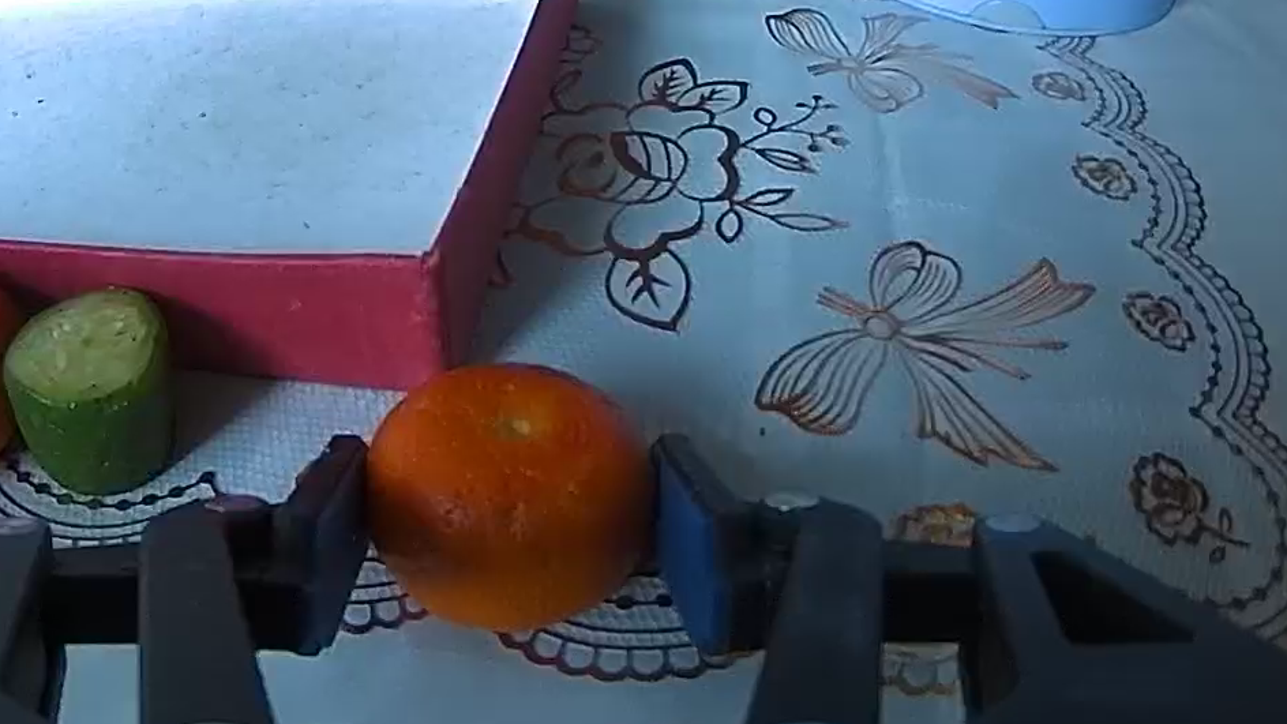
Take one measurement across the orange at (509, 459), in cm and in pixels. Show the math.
Actual size ≈ 3.7 cm
Opposite edges: (509, 364), (509, 630)
Apparent size = 630 - 364 = 266 px
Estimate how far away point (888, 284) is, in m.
0.207
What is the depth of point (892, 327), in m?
0.196
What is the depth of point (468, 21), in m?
0.320
